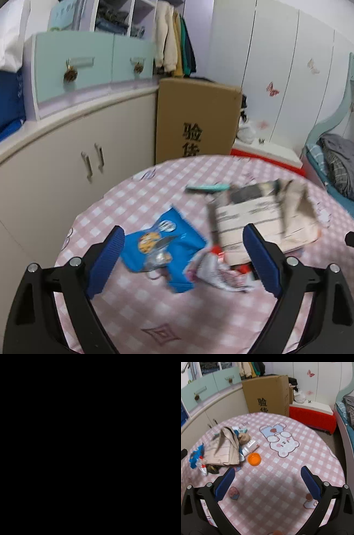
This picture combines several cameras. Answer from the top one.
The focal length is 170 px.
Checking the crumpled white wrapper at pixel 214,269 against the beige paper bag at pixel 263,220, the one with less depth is the crumpled white wrapper.
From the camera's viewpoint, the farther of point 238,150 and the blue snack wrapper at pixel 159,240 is point 238,150.
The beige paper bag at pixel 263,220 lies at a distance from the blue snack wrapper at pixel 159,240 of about 4.8 inches.
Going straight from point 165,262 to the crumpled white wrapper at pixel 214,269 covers 2.0 inches.
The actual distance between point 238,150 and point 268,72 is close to 30.7 inches.
